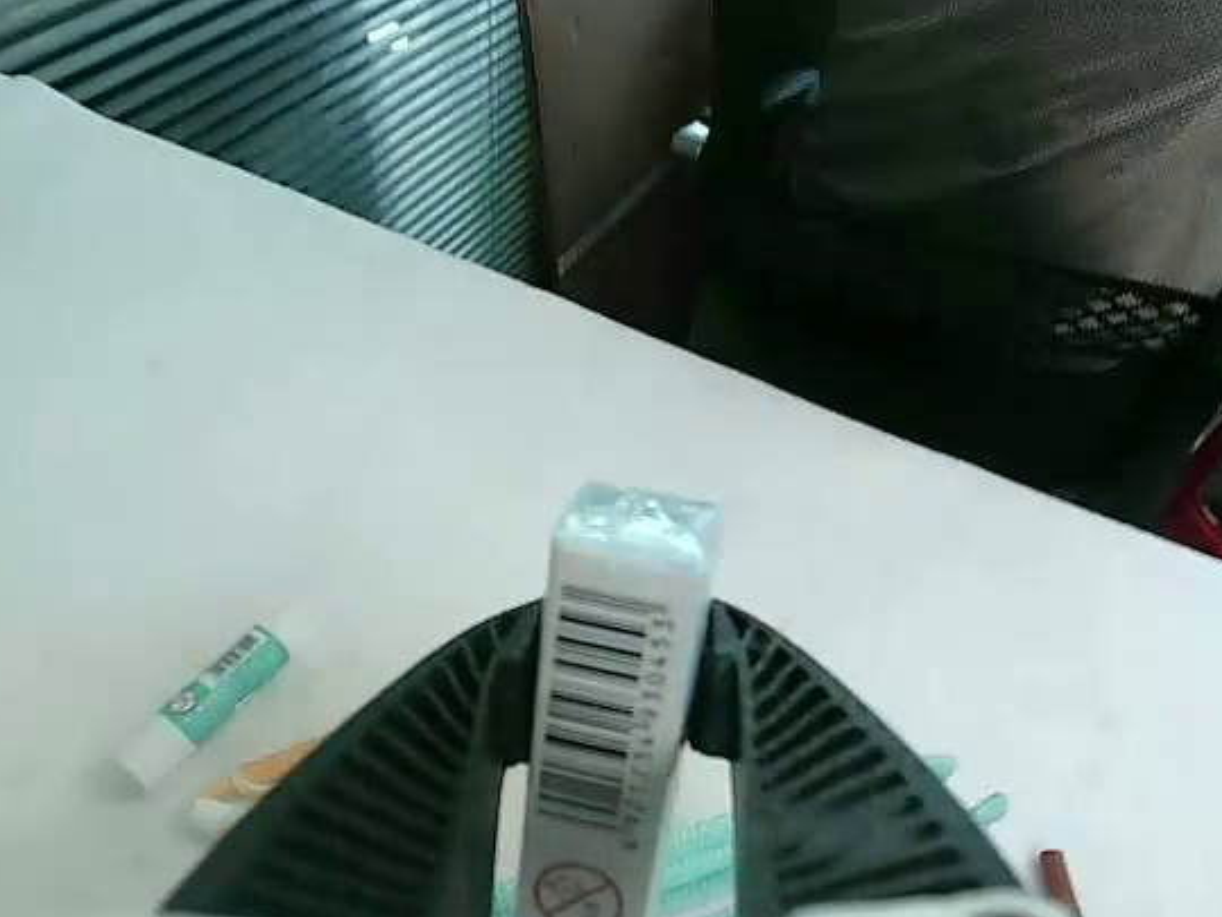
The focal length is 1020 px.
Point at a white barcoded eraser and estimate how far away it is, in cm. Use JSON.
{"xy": [607, 716], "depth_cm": 12.5}
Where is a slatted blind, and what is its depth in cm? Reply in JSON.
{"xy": [225, 55], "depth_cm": 96.7}
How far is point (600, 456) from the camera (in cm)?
51.9
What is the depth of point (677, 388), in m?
0.562
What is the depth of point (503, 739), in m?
0.118
